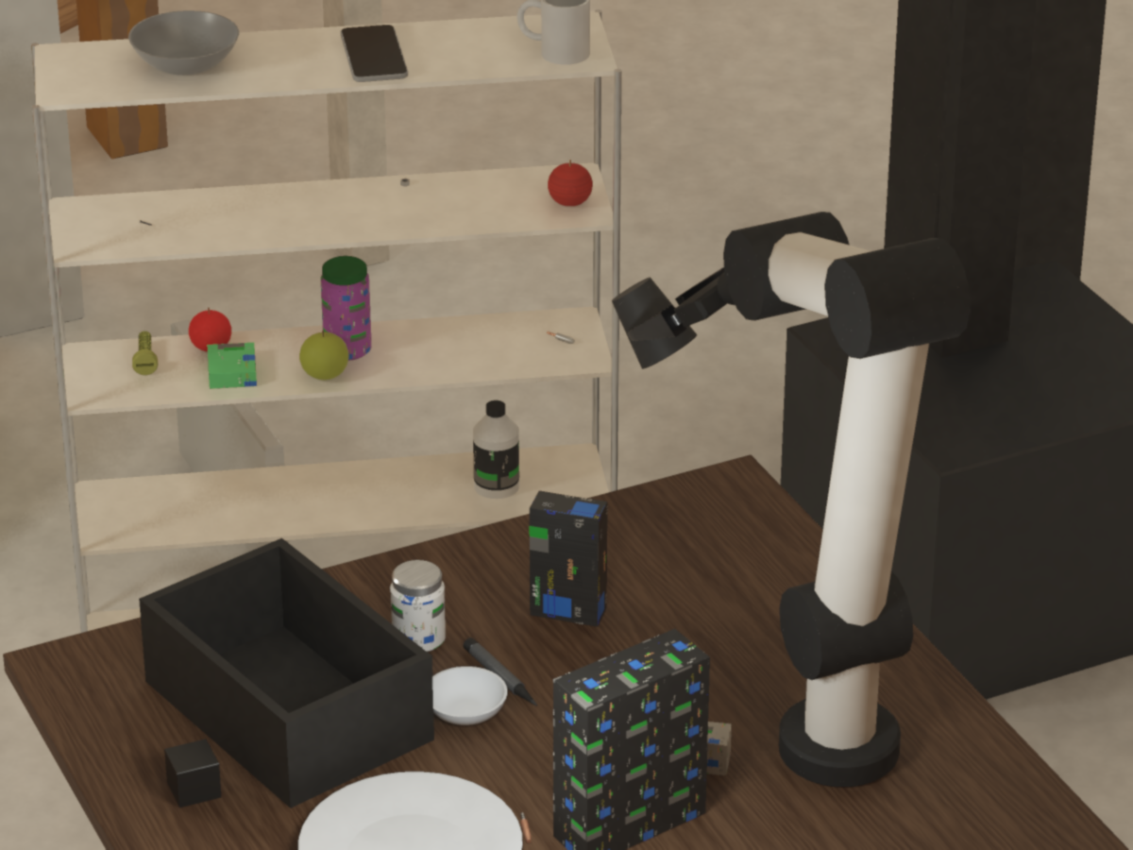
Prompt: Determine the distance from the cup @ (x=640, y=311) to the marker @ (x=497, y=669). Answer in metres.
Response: 0.47

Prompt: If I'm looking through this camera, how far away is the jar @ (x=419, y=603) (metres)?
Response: 4.04

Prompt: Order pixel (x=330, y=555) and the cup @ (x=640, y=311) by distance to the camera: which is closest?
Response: cup @ (x=640, y=311)

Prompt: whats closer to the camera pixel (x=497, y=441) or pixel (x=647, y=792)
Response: pixel (x=647, y=792)

